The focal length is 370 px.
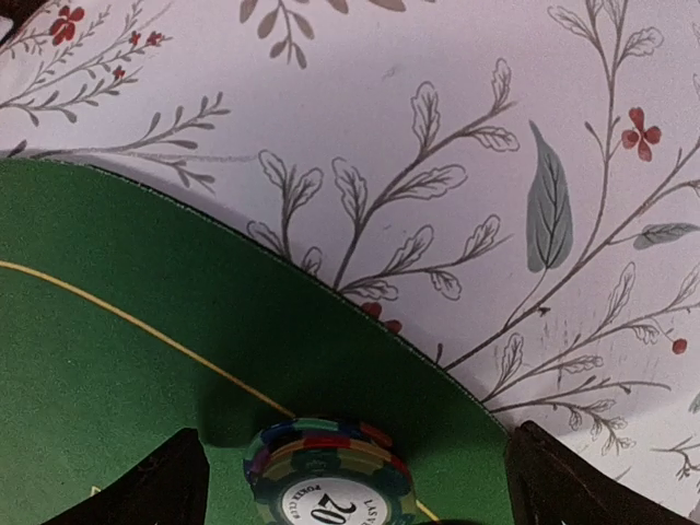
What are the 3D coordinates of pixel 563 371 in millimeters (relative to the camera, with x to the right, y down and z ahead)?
(59, 31, 89)

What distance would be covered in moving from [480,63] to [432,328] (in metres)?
0.064

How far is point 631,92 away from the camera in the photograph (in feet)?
0.234

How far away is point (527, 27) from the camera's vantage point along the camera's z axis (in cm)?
7.0

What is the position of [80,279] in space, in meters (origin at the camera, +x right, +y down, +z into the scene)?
(-0.079, 0.006, 0.089)

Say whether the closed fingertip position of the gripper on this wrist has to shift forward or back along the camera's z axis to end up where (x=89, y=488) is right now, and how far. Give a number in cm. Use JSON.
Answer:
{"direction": "forward", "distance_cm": 1.9}

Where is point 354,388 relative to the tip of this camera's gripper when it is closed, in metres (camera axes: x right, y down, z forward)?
(-0.001, -0.020, -0.003)

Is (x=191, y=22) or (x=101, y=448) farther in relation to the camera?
(x=101, y=448)

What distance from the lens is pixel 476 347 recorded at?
0.089m

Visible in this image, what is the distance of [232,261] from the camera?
0.085m

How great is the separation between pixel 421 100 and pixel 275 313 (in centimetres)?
6.0

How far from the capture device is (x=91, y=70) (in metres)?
0.077

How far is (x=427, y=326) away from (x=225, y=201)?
5.6 cm

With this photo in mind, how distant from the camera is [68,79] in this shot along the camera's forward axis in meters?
0.077

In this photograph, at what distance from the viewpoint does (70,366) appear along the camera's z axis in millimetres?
97

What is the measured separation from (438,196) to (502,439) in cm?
7.1

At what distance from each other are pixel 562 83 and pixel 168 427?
145 millimetres

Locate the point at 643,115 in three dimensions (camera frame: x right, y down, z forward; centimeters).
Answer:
(7.7, -3.8, 7.2)

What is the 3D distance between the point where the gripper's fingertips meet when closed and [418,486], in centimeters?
2.6

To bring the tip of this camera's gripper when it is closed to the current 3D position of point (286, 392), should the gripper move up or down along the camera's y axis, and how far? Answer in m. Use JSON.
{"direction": "up", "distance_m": 0.018}

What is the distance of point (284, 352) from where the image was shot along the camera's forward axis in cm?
8.9

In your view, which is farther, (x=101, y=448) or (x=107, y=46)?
(x=101, y=448)

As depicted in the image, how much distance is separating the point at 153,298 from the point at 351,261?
5.3 cm

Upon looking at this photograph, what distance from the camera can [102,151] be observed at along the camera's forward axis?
8.2 centimetres
